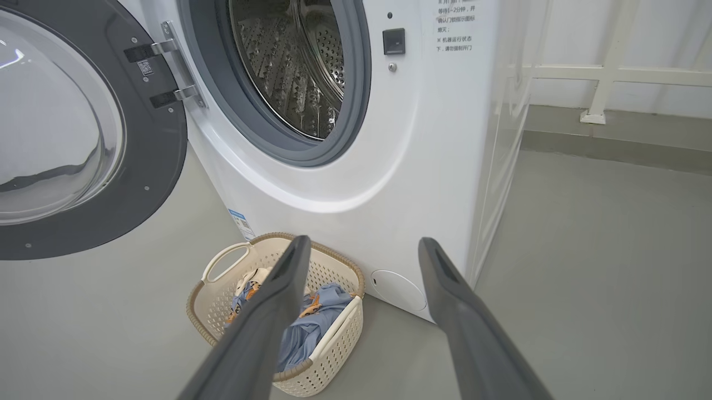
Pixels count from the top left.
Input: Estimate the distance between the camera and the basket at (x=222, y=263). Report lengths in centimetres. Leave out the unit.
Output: 52.4
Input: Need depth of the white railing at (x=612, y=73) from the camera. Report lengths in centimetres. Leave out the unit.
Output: 75.9
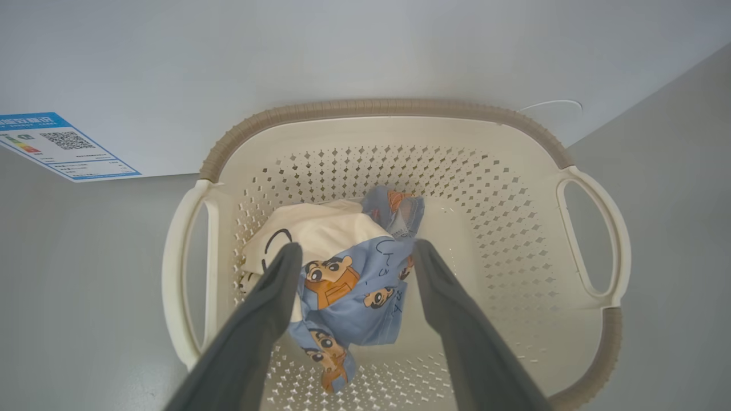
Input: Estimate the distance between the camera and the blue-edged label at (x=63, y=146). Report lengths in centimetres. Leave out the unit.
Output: 21.0
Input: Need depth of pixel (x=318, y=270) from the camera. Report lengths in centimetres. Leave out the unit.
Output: 20.2
